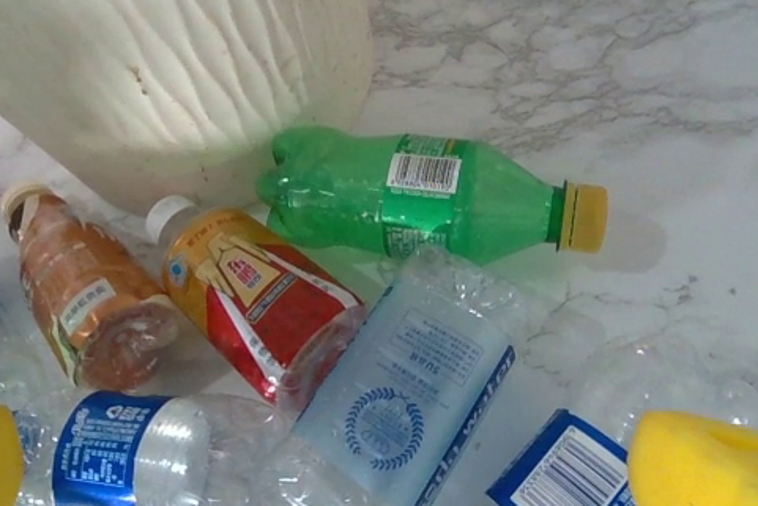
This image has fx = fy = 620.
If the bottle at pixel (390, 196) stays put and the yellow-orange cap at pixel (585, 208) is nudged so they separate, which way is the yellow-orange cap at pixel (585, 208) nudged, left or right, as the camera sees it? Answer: Right
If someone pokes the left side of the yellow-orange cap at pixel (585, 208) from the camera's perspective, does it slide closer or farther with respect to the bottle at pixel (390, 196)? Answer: Farther
